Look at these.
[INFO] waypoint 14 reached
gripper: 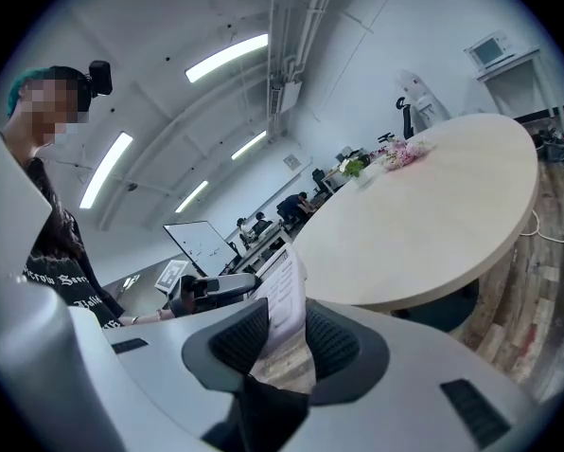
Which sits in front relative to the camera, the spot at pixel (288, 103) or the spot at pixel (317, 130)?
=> the spot at pixel (288, 103)
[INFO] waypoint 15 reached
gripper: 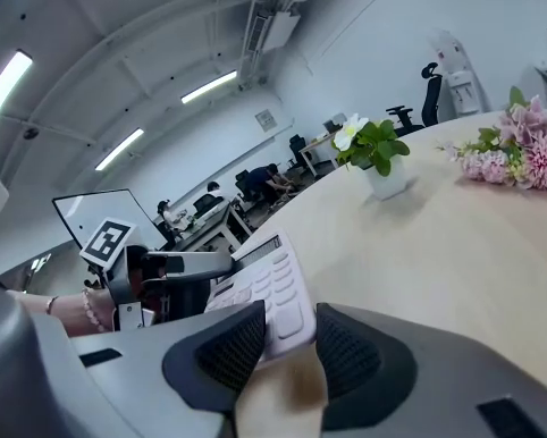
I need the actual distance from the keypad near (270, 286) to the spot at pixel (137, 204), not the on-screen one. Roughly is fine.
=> 2.7m
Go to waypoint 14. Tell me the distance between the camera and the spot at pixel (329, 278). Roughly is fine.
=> 0.3m
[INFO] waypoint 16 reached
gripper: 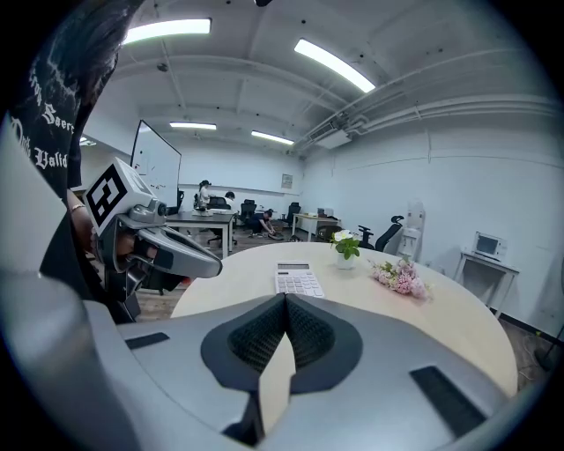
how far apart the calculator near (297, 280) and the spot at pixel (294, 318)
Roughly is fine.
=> 0.3m
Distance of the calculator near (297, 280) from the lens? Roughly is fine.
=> 0.4m
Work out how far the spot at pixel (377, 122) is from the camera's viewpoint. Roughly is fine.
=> 1.9m
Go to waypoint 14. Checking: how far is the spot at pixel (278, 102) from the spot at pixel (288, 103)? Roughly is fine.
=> 0.4m
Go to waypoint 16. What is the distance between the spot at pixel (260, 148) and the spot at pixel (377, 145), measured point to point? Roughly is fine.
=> 3.9m
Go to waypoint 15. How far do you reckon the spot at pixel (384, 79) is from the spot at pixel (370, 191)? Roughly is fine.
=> 2.9m
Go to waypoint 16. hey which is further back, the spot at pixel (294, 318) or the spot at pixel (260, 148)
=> the spot at pixel (260, 148)
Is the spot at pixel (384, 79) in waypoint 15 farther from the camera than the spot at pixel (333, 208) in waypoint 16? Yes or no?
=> no
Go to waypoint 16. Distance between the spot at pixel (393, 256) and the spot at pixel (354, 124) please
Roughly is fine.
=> 3.2m
